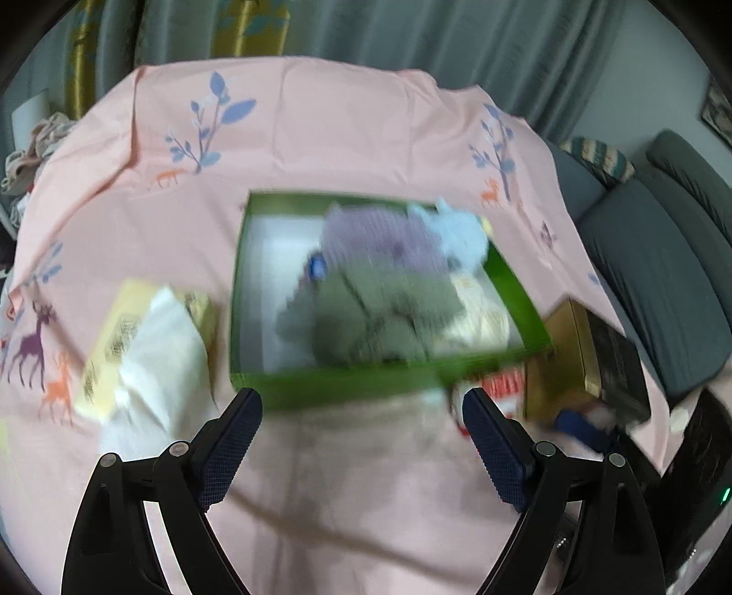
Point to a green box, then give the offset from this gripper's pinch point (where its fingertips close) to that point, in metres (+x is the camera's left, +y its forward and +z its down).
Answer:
[347,389], offset (0.010, 0.051, 0.016)

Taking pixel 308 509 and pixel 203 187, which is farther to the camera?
pixel 203 187

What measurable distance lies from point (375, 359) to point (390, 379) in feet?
0.065

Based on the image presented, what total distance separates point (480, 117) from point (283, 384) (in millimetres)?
634

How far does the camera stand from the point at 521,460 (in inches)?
2.48

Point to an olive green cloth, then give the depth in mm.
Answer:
(379, 316), 168 mm

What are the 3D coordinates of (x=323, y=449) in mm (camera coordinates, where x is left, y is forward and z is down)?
(30, 192, 102)

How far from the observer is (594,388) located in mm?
176

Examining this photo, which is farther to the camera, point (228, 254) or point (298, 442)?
point (228, 254)

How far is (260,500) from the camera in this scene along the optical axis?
15.5 cm

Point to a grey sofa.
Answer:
(663, 275)

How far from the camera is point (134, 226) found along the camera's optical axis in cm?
26.2

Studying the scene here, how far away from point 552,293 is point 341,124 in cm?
46.5

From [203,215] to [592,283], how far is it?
2.492 ft

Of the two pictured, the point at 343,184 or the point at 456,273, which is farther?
the point at 343,184

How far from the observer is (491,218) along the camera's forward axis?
475 millimetres

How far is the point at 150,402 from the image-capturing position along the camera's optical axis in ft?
0.427

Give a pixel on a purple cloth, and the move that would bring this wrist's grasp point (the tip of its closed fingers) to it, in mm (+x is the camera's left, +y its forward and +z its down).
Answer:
[379,238], offset (-12, 66, -88)

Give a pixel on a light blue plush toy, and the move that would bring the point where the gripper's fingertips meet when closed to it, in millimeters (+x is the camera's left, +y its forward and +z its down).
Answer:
(457, 229), offset (-92, 125, -116)

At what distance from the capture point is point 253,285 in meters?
0.262

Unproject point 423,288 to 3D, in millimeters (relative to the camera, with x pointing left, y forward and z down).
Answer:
(-34, 157, -14)

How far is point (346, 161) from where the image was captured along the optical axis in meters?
0.443

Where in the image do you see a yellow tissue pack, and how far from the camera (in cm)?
(141, 348), 14.2 cm
